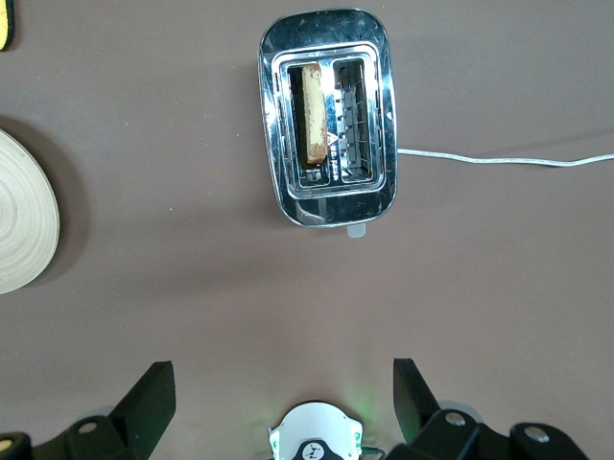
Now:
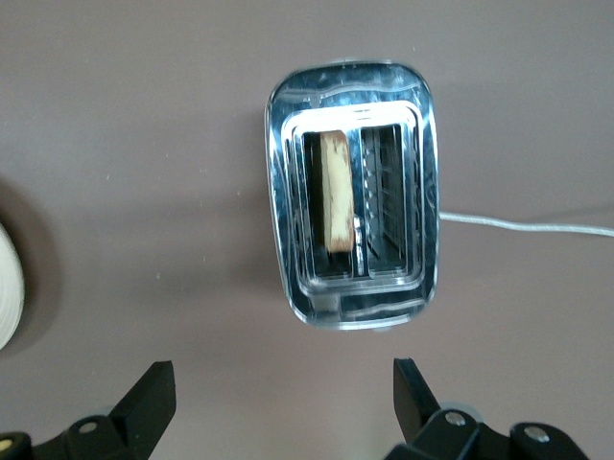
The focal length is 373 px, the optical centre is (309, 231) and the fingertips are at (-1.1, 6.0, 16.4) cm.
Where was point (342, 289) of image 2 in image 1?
[322, 192]
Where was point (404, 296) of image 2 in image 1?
[370, 198]
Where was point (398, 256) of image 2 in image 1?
[367, 173]
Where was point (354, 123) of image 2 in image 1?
[327, 58]
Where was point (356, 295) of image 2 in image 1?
[332, 197]
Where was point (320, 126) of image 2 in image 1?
[301, 60]
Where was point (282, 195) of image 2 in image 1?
[273, 117]
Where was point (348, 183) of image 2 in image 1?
[322, 100]
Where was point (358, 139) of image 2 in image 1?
[330, 71]
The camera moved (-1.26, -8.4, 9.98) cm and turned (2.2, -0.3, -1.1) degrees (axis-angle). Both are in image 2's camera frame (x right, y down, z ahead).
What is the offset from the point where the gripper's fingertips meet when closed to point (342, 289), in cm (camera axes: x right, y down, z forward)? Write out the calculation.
Match in image 1: (322, 192)
Lens distortion: small
Without the rotation = (322, 192) rotated by (-2.2, 0.3, 1.1) degrees = (325, 207)
Parallax in y = 207 − 289 = -82 px
Pixels from centre = 207 − 231 = -24 px
Depth = (focal length × move down − pixels from centre × move ahead) / parallax = (373 × (-8.4) − (-24) × 9.98) / (-82) = (-3133.2 − (-239.52)) / (-82) = -2893.68 / (-82) = 35.3 cm
Right of the camera = (x − centre x) × depth / focal length = (342 − 309) × 35.3 / 373 = 3.1 cm
Down from the camera = (y − centre y) × depth / focal length = (289 − 231) × 35.3 / 373 = 5.5 cm
Offset = (right, down, depth) − fingertips = (3.1, 5.5, 35.3) − (-1.1, 6.0, 16.4) = (4.2, -0.5, 18.9) cm
Between the fingers? no
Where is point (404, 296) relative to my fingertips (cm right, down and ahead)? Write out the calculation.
Match in image 1: (370, 198)
Lens distortion: small
Without the rotation = (370, 198) rotated by (-2.2, 0.3, 1.1) degrees = (372, 214)
Parallax in y = 214 − 296 = -82 px
Pixels from centre = 214 − 231 = -17 px
Depth = (focal length × move down − pixels from centre × move ahead) / parallax = (373 × (-8.4) − (-17) × 9.98) / (-82) = (-3133.2 − (-169.66)) / (-82) = -2963.54 / (-82) = 36.1 cm
Right of the camera = (x − centre x) × depth / focal length = (404 − 309) × 36.1 / 373 = 9.2 cm
Down from the camera = (y − centre y) × depth / focal length = (296 − 231) × 36.1 / 373 = 6.3 cm
Offset = (right, down, depth) − fingertips = (9.2, 6.3, 36.1) − (-1.1, 6.0, 16.4) = (10.3, 0.3, 19.7) cm
Between the fingers? no
